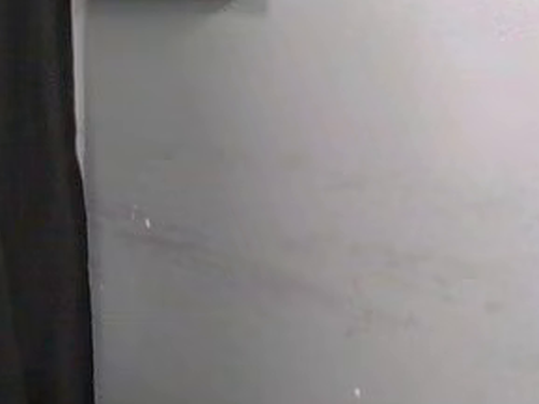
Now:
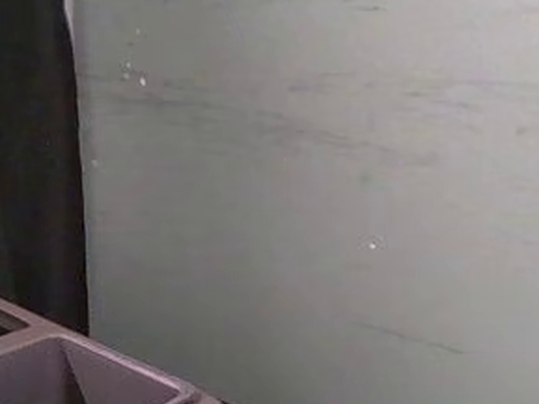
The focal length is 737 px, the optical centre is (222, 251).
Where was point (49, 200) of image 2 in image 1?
[60, 324]
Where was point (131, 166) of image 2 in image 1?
[137, 296]
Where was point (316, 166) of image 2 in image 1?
[306, 316]
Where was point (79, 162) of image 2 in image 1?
[88, 289]
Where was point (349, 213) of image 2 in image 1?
[336, 360]
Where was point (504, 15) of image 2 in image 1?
[473, 206]
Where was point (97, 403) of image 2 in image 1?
out of view
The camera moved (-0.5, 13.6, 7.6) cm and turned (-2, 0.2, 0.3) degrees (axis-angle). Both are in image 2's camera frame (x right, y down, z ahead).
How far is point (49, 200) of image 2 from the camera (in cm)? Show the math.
Match in image 1: (60, 324)
Lens distortion: small
With the camera's turn undone = (60, 324) rotated by (2, -0.2, -0.3) degrees = (58, 299)
Disparity in y = 299 - 200 = 99 px
Pixels from centre = 299 - 251 = 48 px
Depth = (focal length * move down - pixels from centre * move ahead) / disparity = (737 * 13.6 - 48 * 7.6) / 99 = (10023.2 - 364.8) / 99 = 9658.4 / 99 = 97.6 cm
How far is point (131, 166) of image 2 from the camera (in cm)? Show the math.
Match in image 1: (137, 296)
Lens distortion: small
With the camera's turn undone = (137, 296) rotated by (2, -0.2, -0.3) degrees = (135, 271)
Disparity in y = 271 - 166 = 105 px
Pixels from centre = 271 - 251 = 20 px
Depth = (focal length * move down - pixels from centre * move ahead) / disparity = (737 * 13.6 - 20 * 7.6) / 105 = (10023.2 - 152) / 105 = 9871.2 / 105 = 94.0 cm
